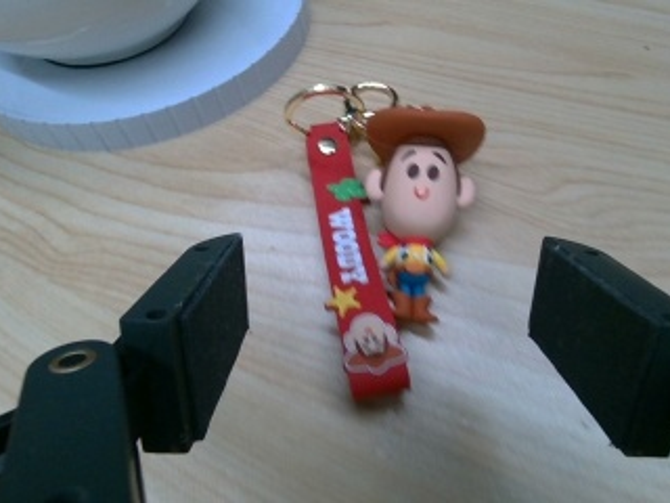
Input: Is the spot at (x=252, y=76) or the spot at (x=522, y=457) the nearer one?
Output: The spot at (x=522, y=457).
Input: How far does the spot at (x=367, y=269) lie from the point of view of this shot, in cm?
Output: 14.3 centimeters.
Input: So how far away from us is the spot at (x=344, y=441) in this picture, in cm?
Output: 12.7 centimeters.
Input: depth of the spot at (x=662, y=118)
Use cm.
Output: 18.0 centimeters.
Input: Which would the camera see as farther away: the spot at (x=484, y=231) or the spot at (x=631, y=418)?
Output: The spot at (x=484, y=231).
